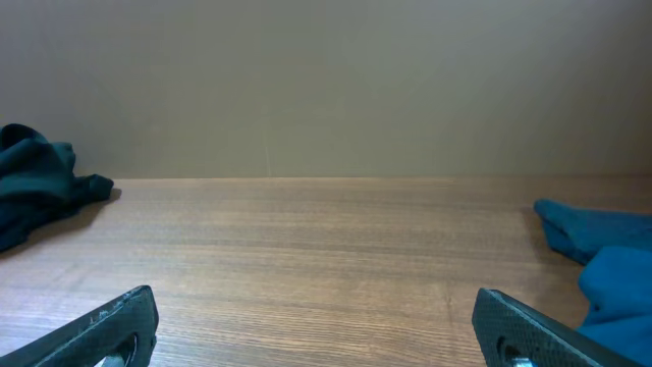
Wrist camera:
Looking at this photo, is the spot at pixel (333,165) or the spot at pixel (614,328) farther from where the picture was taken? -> The spot at pixel (333,165).
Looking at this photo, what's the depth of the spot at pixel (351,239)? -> 17.7 inches.
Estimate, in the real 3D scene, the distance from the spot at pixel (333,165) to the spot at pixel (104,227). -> 15.8 inches.
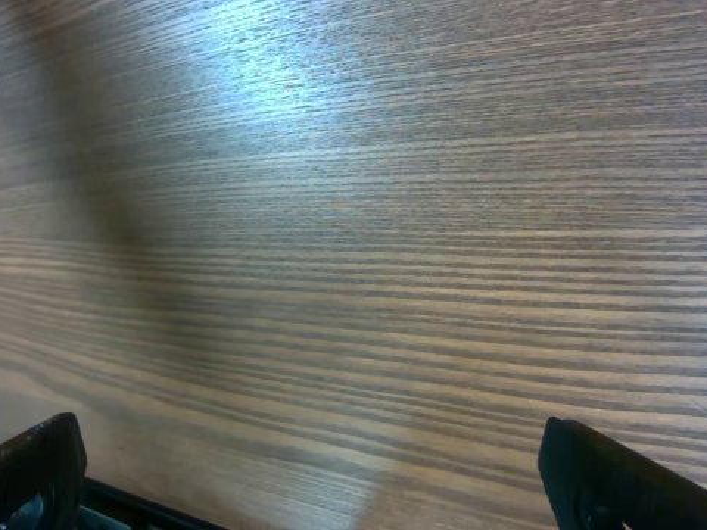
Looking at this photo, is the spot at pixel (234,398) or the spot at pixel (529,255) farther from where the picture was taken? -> The spot at pixel (234,398).
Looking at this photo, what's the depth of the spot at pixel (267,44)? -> 7.8 inches.
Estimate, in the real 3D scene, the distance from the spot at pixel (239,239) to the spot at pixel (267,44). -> 3.7 inches.
